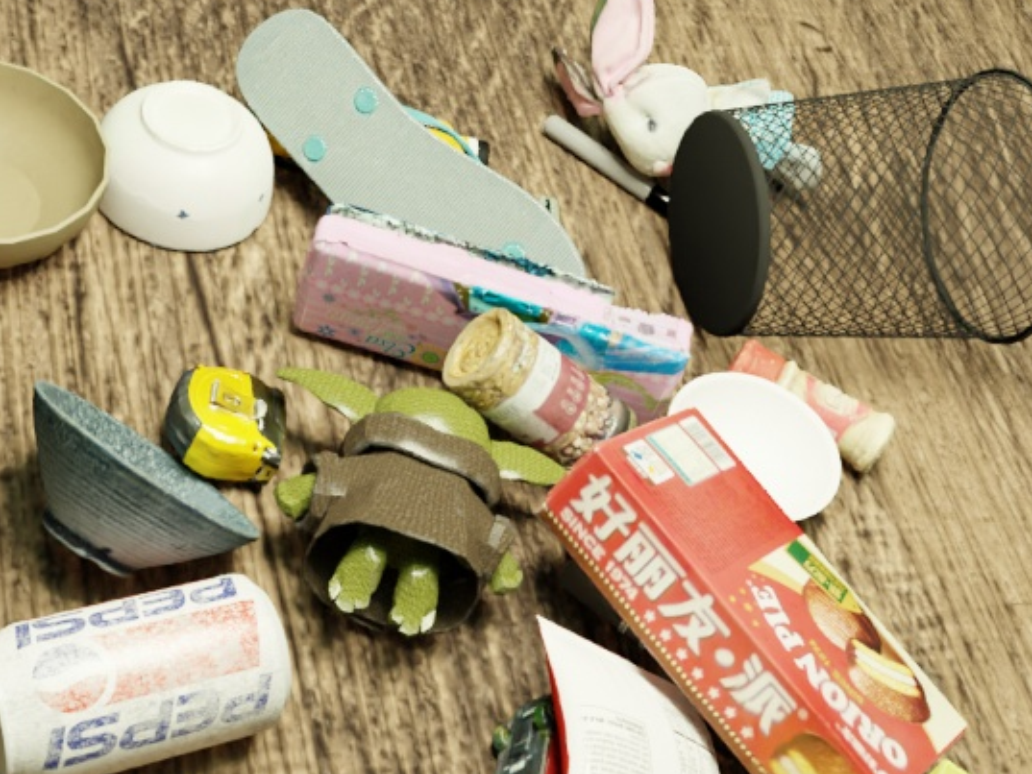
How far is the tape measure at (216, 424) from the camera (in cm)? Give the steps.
Opposite edges: (163, 426), (286, 426)
Actual size ≈ 6.7 cm
Size in pixels = 286 − 163 = 123 px
Focal length ≈ 1760 px
Depth = focal length × actual size / size in pixels = 1760 × 6.7 / 123 = 95.9 cm
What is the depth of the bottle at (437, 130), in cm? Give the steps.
Opposite edges: (265, 137), (486, 143)
Actual size ≈ 14.4 cm
Size in pixels = √((486 − 265)² + (143 − 137)²) = 221 px
Depth = focal length × actual size / size in pixels = 1760 × 14.4 / 221 = 114.7 cm
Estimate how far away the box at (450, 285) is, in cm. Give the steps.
Opposite edges: (304, 260), (686, 373)
Actual size ≈ 23.7 cm
Size in pixels = √((686 − 304)² + (373 − 260)²) = 398 px
Depth = focal length × actual size / size in pixels = 1760 × 23.7 / 398 = 104.8 cm
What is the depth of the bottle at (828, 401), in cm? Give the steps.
Opposite edges: (730, 361), (885, 448)
Actual size ≈ 11.2 cm
Size in pixels = √((885 − 730)² + (448 − 361)²) = 178 px
Depth = focal length × actual size / size in pixels = 1760 × 11.2 / 178 = 110.7 cm
